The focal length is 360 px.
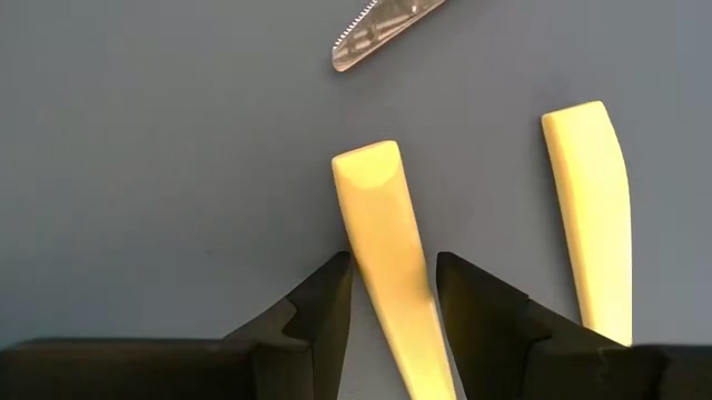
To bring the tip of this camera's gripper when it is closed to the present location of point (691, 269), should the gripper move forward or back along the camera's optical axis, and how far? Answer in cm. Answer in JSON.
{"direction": "forward", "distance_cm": 1.9}

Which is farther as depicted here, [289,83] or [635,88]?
[635,88]

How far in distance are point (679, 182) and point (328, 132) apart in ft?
0.40

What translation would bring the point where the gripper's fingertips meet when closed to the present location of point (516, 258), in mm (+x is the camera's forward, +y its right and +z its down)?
(4, 40, -2)

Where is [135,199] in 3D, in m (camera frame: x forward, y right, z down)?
(0.090, -0.057, -0.001)

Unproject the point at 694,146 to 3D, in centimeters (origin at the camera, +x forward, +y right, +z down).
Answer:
(12.2, 11.5, -2.0)

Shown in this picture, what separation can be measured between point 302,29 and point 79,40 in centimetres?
5.2

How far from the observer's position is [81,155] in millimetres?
87

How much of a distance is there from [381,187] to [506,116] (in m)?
0.05

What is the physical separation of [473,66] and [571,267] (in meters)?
0.07

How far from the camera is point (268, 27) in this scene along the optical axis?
9.1 cm

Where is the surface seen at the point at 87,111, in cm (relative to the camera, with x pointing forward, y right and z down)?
(8.6, -6.6, -2.2)

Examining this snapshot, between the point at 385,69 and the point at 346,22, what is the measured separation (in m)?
0.02

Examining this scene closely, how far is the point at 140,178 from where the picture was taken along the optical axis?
3.55 inches

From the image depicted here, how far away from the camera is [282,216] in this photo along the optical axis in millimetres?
98

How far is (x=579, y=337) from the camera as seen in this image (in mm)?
59

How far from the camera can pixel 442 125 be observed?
0.340 ft

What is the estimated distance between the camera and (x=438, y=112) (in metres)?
0.10

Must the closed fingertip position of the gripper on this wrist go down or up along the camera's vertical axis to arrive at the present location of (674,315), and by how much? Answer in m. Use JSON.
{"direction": "down", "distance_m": 0.021}

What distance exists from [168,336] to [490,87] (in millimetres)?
114

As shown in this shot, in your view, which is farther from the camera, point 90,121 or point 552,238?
point 552,238

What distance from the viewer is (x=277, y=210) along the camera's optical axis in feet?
0.32

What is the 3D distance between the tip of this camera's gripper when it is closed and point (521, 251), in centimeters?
4.2

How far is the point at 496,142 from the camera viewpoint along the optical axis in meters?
0.11

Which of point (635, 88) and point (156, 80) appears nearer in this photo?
point (156, 80)
